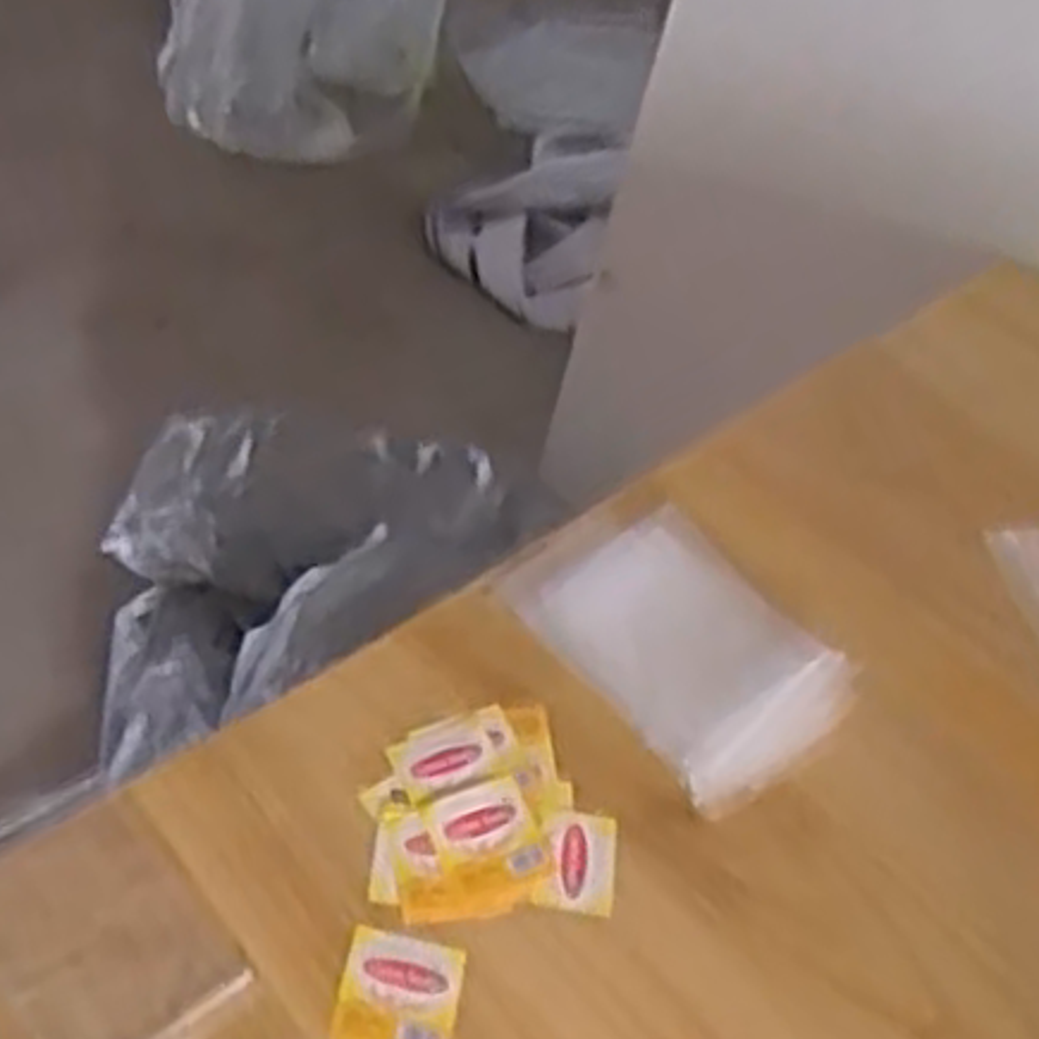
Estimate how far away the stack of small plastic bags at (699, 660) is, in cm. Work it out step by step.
Opposite edges: (584, 538), (799, 765)
Actual size ≈ 12.4 cm
Size in pixels = √((799 - 584)² + (765 - 538)²) = 313 px
Focal length ≈ 1580 px
Depth = focal length × actual size / size in pixels = 1580 × 12.4 / 313 = 62.6 cm
